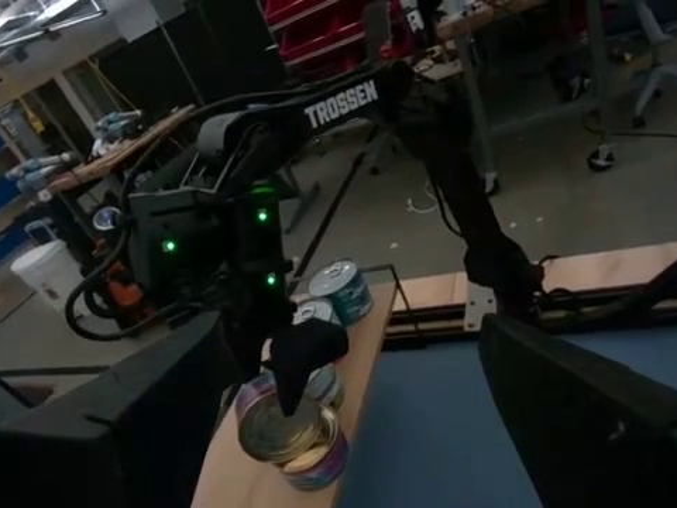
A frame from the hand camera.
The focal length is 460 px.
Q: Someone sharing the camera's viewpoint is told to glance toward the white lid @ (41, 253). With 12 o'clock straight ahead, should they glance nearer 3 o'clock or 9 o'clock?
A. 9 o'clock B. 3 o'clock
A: A
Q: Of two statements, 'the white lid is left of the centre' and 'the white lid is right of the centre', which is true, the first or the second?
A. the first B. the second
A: A
